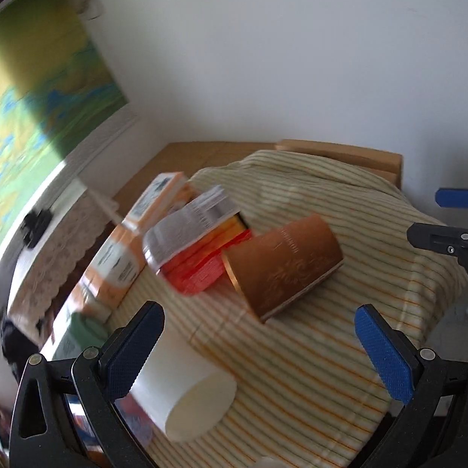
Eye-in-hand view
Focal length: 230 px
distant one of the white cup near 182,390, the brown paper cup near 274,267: brown paper cup
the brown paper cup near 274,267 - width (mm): 55
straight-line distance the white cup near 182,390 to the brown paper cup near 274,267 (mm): 108
